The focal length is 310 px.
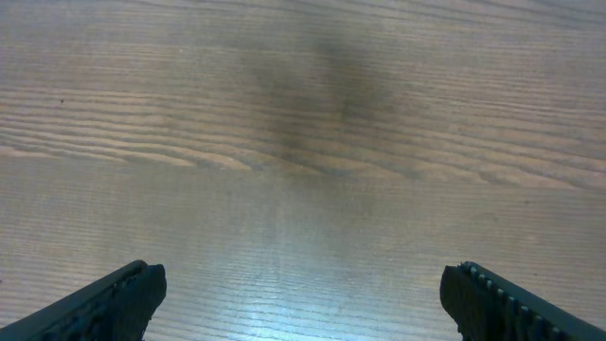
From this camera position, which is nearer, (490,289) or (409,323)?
(490,289)

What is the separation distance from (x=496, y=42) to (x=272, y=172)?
0.299m

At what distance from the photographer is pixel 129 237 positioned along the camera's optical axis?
0.314 m

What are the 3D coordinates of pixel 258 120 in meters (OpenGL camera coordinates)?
(-0.050, 0.055, -0.337)

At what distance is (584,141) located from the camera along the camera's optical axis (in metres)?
0.328

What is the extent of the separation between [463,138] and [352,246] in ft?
0.547

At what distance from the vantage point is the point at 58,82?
1.148 ft

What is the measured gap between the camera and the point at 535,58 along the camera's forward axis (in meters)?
0.348

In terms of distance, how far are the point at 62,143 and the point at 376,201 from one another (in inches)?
13.68

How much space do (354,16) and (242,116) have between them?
0.582 ft

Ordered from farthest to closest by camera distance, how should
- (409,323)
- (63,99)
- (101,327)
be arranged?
1. (63,99)
2. (409,323)
3. (101,327)

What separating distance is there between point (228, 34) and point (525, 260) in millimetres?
402

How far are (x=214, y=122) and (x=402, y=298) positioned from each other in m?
0.267

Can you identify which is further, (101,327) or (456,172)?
(456,172)

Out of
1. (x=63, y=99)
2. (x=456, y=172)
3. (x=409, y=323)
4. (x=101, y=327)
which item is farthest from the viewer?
(x=63, y=99)

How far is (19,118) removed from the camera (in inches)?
13.45

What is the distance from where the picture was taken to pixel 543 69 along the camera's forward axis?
345 millimetres

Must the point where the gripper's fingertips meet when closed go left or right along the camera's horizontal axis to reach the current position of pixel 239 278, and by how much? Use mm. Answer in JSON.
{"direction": "left", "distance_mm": 65}

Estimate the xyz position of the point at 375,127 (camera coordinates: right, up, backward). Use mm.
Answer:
(76, 47, -334)

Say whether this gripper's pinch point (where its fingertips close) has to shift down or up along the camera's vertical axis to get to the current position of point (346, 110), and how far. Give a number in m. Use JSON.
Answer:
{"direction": "up", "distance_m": 0.100}

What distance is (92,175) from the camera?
328 millimetres

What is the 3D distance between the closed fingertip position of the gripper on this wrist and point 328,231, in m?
0.221

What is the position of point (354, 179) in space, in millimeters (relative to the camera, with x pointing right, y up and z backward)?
(52, -9, -323)

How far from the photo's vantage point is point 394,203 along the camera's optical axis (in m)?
0.318

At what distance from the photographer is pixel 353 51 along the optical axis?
35.2 cm

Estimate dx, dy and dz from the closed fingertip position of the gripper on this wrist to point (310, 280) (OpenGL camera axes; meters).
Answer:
(0.006, -0.075, -0.209)

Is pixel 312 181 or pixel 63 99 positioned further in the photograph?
pixel 63 99
